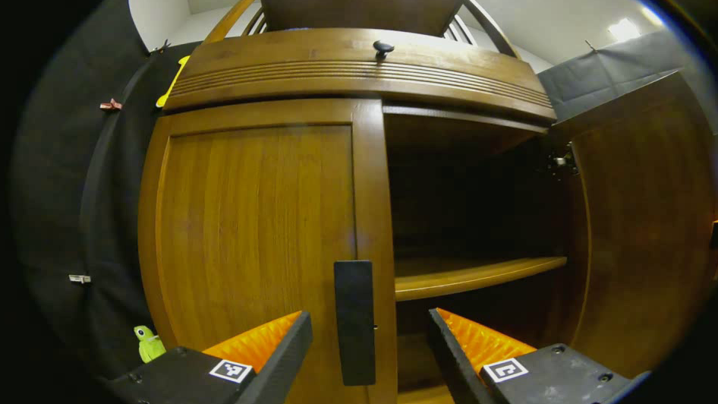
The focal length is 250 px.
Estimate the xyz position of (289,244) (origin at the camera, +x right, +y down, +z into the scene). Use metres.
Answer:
(-0.064, 0.045, 0.214)

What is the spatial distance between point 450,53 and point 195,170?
376 mm

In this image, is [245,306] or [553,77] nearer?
[245,306]

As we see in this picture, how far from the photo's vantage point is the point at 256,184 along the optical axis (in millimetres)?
220

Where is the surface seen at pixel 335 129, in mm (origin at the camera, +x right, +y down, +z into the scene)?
(-24, -84, 238)

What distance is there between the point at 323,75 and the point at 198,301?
1.028 ft

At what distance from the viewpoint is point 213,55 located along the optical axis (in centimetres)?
24.2

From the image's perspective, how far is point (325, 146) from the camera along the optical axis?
0.234 metres

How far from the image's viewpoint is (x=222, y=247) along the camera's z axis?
206 millimetres

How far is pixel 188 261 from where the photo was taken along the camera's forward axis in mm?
197

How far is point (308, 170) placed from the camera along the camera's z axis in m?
0.228

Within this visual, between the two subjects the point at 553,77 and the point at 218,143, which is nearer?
the point at 218,143

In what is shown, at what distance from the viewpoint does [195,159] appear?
0.216 meters

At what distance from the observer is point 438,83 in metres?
0.257

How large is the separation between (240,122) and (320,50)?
0.150m

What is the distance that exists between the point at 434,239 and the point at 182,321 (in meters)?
0.585

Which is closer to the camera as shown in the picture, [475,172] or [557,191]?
[557,191]
